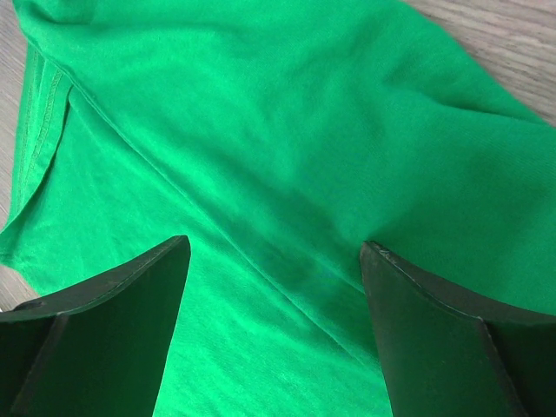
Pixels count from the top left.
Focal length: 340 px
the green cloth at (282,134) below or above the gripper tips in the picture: above
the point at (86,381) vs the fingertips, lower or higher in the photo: lower
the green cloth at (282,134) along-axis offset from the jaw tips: 5.0cm
